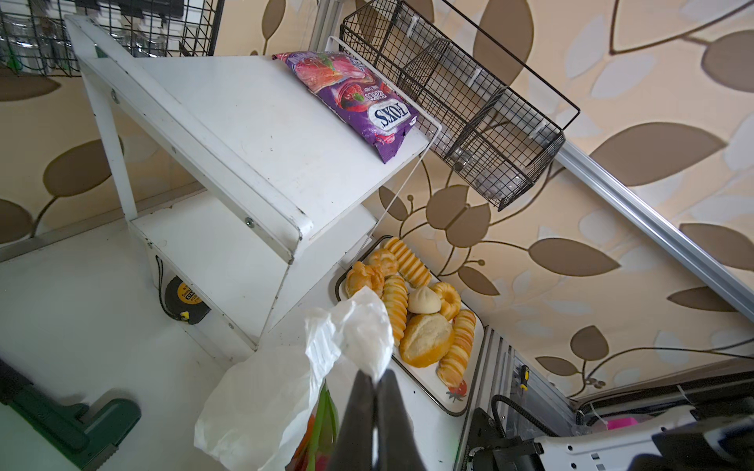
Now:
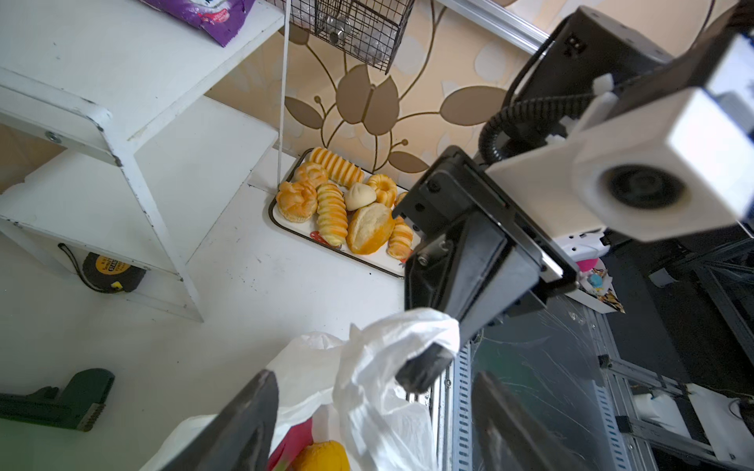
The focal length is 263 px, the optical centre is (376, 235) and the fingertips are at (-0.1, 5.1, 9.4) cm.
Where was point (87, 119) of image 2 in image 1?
[296, 228]
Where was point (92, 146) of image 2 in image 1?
[278, 242]
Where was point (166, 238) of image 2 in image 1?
[273, 317]
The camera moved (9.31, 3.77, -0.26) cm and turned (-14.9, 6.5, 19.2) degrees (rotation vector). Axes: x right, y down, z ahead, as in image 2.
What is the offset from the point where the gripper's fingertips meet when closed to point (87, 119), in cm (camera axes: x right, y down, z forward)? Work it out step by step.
Same point in image 1: (296, 228)
Lens distortion: small
With the camera's turn undone = (296, 228) rotated by (14.9, -6.5, -19.2) degrees = (250, 192)
Parallax in x = 250 - 87 = 163 px
Pixels from centre = 250 - 376 = -126 px
Depth = (focal length * move right - pixels from centre * move ahead) / parallax = (263 * 9.31 - (-126) * (-0.26)) / 163 = (2448.53 - 32.76) / 163 = 2415.77 / 163 = 14.8 cm
Right of the camera: about -16.3 cm
Down from the camera: about -6.1 cm
From the fingertips = (right, down, depth) - fingertips = (-16.3, -6.1, 14.8) - (-0.1, 5.1, 9.4) = (-16.2, -11.2, 5.4) cm
Between the fingers? no
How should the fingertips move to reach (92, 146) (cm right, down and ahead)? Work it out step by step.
Same point in image 1: (278, 242)
Lens distortion: small
With the camera's turn undone = (278, 242) rotated by (14.9, -6.5, -19.2) degrees = (238, 212)
Parallax in x = 238 - 92 = 146 px
Pixels from centre = 238 - 376 = -138 px
Depth = (focal length * move right - pixels from centre * move ahead) / parallax = (263 * 9.31 - (-138) * (-0.26)) / 146 = (2448.53 - 35.88) / 146 = 2412.65 / 146 = 16.5 cm
Right of the camera: about -17.9 cm
Down from the camera: about -5.2 cm
From the fingertips = (right, down, depth) - fingertips = (-17.9, -5.2, 16.5) - (-0.1, 5.1, 9.4) = (-17.8, -10.3, 7.1) cm
Between the fingers? no
